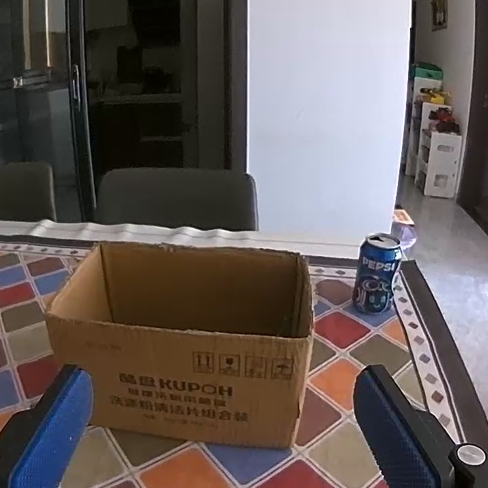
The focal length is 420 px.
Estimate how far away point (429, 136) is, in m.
3.234
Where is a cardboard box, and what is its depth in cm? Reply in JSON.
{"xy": [192, 342], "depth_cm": 32.1}
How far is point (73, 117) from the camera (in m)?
1.688
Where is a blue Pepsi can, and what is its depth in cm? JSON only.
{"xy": [379, 254], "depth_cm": 54.6}
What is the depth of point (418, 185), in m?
3.605
